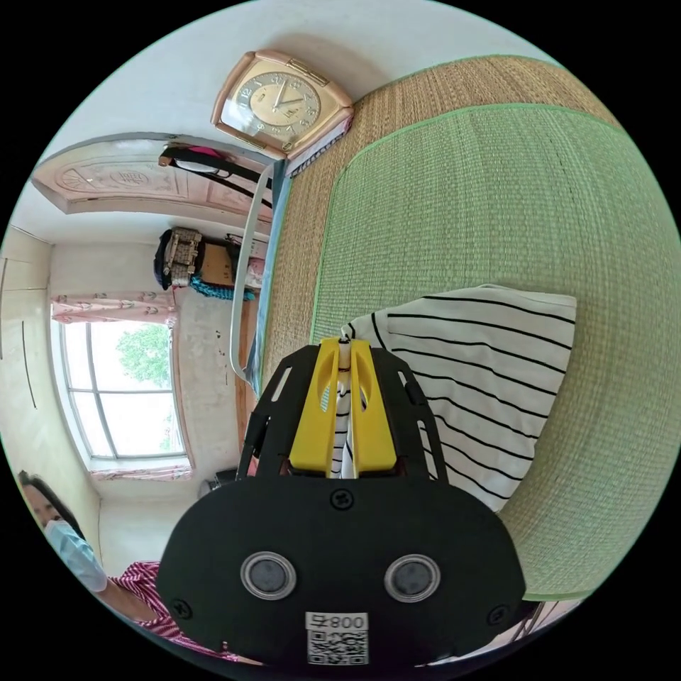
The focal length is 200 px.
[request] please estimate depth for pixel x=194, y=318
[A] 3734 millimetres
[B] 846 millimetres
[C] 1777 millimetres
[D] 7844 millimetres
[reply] C
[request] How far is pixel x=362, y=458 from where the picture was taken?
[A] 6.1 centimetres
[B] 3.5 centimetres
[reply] A
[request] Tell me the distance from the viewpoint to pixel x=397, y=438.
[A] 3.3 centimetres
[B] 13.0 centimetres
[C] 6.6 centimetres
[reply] C
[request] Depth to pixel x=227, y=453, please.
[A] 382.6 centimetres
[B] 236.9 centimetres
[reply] B
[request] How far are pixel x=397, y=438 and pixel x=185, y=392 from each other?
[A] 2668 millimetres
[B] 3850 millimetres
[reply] A
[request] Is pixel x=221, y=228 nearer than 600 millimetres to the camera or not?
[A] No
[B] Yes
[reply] A
